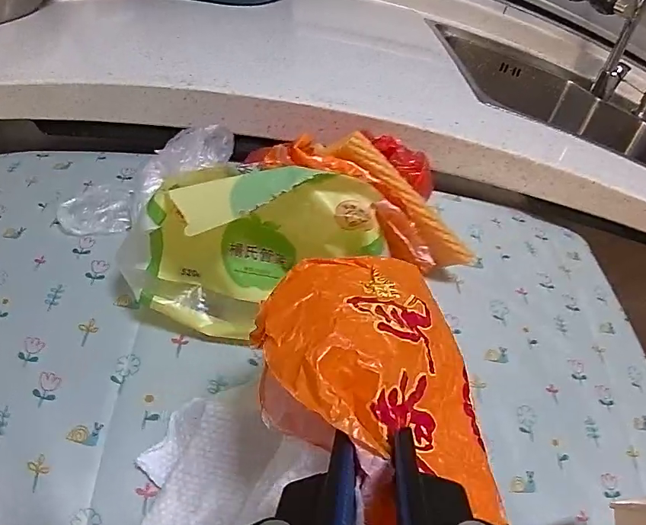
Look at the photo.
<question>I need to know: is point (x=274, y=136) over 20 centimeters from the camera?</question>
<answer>Yes.</answer>
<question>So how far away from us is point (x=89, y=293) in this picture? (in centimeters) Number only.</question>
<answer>29.0</answer>
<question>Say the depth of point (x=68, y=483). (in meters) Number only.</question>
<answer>0.197</answer>
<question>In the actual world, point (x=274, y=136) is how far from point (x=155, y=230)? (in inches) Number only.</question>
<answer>7.1</answer>
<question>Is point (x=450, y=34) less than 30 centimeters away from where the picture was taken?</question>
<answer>No.</answer>
